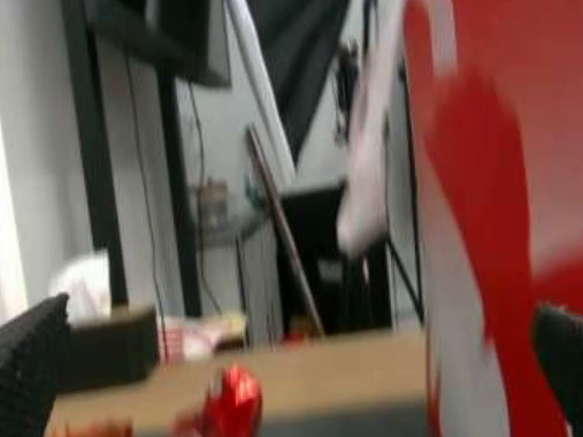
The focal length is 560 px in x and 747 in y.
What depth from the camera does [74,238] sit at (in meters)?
1.017

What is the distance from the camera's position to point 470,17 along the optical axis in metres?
0.272

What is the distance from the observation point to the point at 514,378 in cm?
26.2

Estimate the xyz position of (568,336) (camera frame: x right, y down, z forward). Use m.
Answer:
(0.054, 0.017, 0.111)

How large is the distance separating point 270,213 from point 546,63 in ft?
8.267

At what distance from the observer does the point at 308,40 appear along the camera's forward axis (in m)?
1.408

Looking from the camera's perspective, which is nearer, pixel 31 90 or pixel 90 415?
pixel 90 415

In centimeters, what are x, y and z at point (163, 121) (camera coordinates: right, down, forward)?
(-34.2, -19.0, 148.4)

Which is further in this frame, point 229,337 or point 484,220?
point 229,337

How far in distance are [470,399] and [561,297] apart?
10.3 cm

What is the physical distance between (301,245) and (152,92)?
148.9cm

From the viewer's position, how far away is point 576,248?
0.216 m

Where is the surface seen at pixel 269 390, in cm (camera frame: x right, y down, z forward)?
(-2.8, 15.6, 65.9)

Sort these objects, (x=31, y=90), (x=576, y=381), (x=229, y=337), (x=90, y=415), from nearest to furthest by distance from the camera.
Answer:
1. (x=576, y=381)
2. (x=90, y=415)
3. (x=31, y=90)
4. (x=229, y=337)

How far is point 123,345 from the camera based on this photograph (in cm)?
75.1

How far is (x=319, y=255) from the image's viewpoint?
9.159 feet

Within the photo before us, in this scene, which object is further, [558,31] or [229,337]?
[229,337]

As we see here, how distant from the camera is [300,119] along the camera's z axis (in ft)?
4.526

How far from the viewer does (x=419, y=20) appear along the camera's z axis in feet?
1.072

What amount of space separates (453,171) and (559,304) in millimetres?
94

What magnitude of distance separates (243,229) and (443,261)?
166.8cm

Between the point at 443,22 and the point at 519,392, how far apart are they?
14.2 centimetres

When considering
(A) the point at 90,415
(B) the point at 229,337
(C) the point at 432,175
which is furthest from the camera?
(B) the point at 229,337
